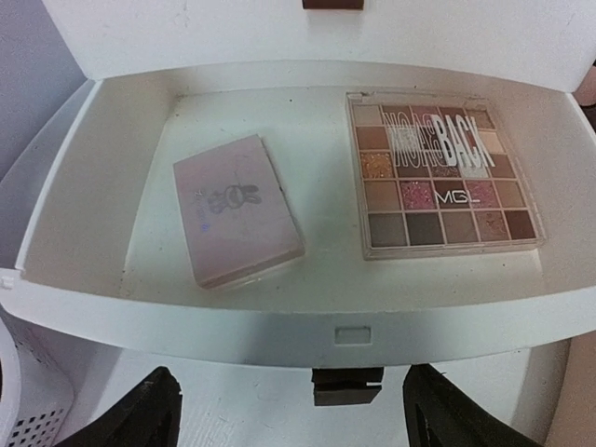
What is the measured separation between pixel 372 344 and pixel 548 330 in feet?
0.166

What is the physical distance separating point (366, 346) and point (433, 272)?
0.081 meters

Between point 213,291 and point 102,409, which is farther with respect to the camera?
point 102,409

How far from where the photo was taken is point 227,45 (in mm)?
114

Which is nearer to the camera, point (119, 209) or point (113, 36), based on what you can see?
point (113, 36)

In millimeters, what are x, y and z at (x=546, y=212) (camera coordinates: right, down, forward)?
(133, -6, 130)

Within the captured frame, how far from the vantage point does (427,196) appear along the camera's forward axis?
5.88 inches

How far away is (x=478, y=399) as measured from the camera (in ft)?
0.579

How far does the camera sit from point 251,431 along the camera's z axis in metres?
0.182

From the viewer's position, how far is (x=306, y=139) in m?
0.176

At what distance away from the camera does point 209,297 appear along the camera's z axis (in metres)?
0.137

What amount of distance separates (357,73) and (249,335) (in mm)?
175

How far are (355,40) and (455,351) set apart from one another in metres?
0.110

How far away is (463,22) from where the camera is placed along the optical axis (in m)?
0.092

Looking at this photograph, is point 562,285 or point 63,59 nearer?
point 562,285

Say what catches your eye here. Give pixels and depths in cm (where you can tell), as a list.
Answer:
- eyeshadow palette (438, 172): 15.5 cm
- pink case (237, 209)

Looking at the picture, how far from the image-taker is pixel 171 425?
0.279 feet

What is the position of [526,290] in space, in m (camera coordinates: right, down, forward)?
(0.114, 0.032, 0.124)
